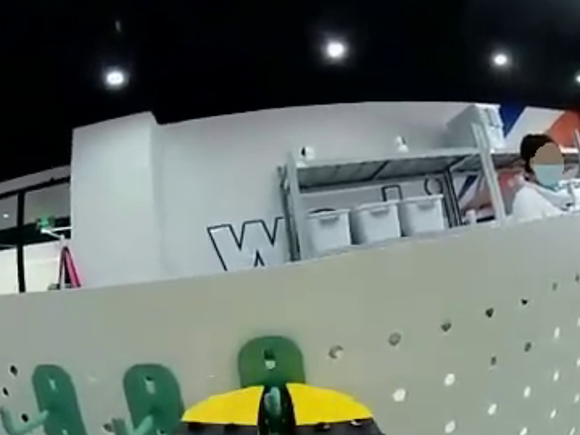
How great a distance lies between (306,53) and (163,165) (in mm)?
1539

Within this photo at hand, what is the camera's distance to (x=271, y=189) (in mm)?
2658

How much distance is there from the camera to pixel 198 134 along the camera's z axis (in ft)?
8.90

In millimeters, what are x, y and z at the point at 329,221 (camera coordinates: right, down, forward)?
(242, 24, 2078)

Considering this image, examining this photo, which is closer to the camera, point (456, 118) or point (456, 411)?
point (456, 411)

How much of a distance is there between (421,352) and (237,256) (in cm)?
244.5

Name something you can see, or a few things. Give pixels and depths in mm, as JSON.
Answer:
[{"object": "pegboard", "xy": [469, 332], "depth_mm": 135}]

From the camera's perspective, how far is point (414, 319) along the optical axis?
5.30 inches

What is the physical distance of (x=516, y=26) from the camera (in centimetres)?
229.7

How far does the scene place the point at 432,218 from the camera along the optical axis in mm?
2104

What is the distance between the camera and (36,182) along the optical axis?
2915mm

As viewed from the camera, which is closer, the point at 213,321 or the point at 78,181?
the point at 213,321

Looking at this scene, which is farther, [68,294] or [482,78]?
[482,78]

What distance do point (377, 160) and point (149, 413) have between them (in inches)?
87.36

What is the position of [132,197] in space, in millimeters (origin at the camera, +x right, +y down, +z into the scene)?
(-1133, -151, 2279)

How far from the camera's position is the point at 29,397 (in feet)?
0.36

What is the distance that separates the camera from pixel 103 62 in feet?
7.69

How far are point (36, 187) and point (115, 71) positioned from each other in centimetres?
180.0
